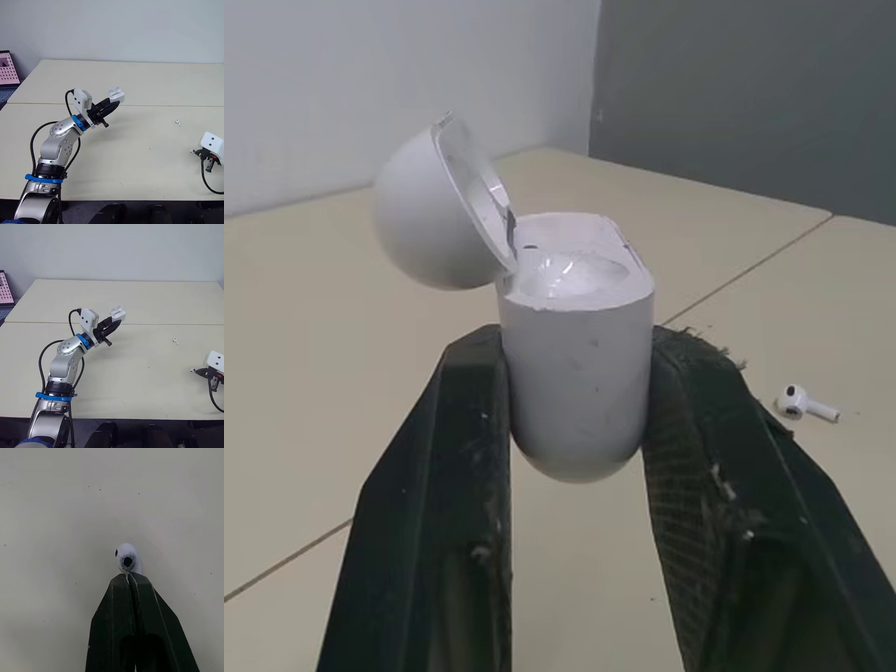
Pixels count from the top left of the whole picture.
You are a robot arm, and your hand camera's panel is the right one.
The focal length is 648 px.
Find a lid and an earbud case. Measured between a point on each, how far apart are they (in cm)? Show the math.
Lid: pixel (437, 208), depth ≈ 7.5 cm
Earbud case: pixel (573, 357), depth ≈ 7.7 cm
Difference in the image plane ≈ 2.4 cm
Depth difference = 7.7 − 7.5 = 0.2 cm
Straight-line distance = √(difference in the image plane² + depth difference²) = √(2.4² + 0.2²) = 2.4 cm
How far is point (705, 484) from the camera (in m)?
0.065
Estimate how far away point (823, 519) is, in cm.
6.2
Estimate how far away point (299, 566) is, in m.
0.240
